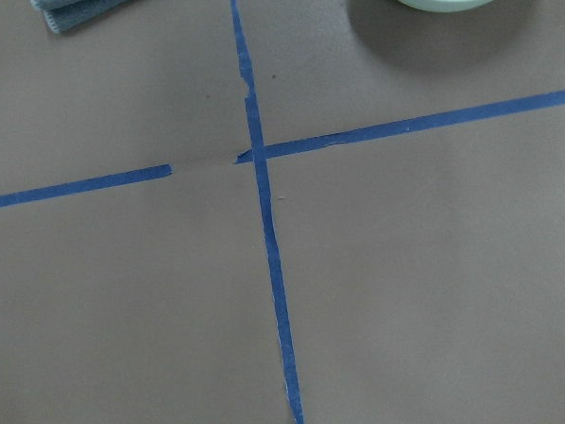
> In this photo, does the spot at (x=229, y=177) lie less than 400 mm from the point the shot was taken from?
Yep.
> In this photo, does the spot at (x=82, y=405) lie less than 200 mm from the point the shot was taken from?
Nope.
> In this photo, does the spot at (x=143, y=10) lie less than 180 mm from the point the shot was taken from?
Nope.
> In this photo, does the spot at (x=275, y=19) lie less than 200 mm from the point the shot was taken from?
Nope.
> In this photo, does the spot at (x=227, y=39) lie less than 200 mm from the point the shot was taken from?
Nope.
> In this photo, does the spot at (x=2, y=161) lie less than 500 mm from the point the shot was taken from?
Yep.
